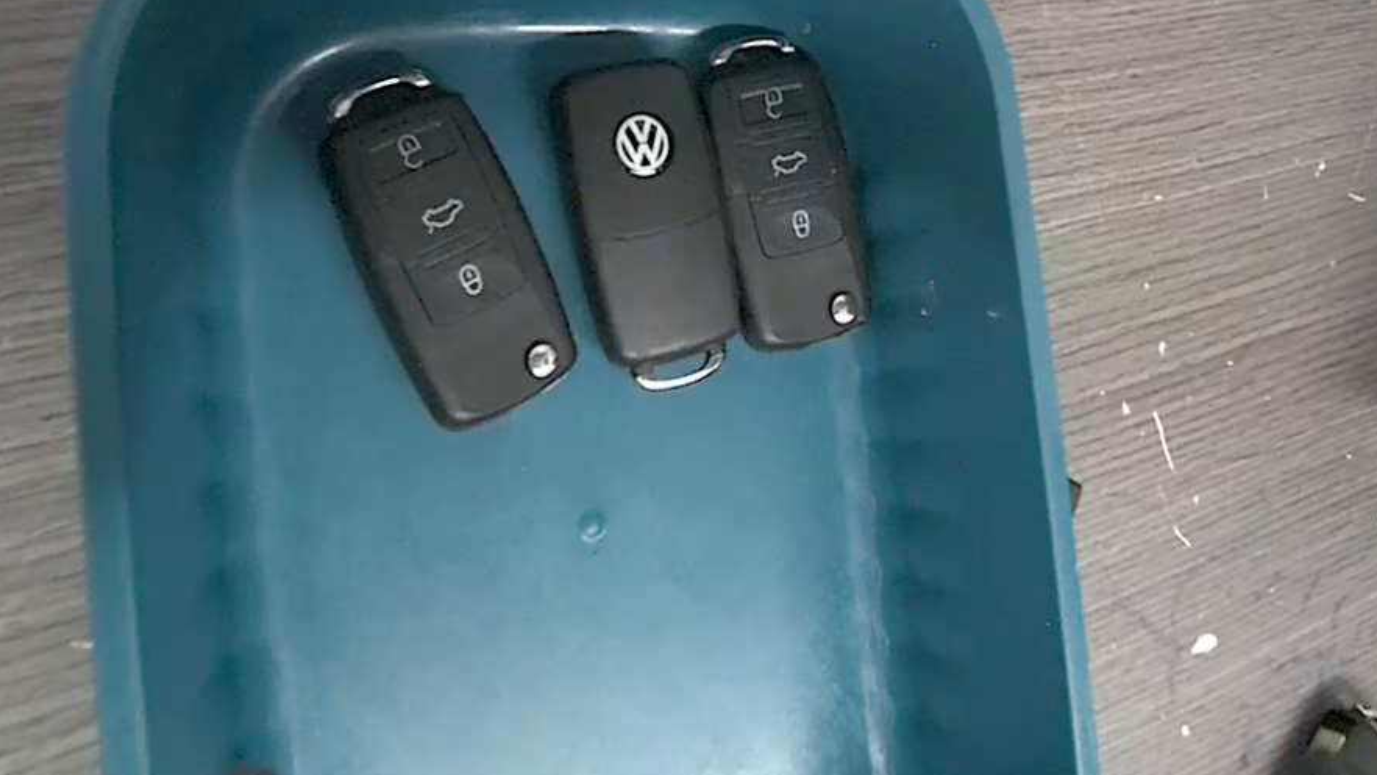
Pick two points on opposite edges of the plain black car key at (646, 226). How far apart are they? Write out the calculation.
Actual size: about 3.0 cm
Edge pixels: (581, 239), (718, 212)
Size in pixels = sqrt((718 - 581)^2 + (239 - 212)^2) = 140 px
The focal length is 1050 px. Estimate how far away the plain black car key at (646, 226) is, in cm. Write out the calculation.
Distance = focal length * actual size / size in pixels = 1050 * 3.0 / 140 = 22.5 cm
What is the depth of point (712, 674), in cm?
24.2
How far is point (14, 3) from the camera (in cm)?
20.4
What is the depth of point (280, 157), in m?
0.215
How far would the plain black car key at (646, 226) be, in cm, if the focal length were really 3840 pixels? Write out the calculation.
Distance = focal length * actual size / size in pixels = 3840 * 3.0 / 140 = 82.3 cm
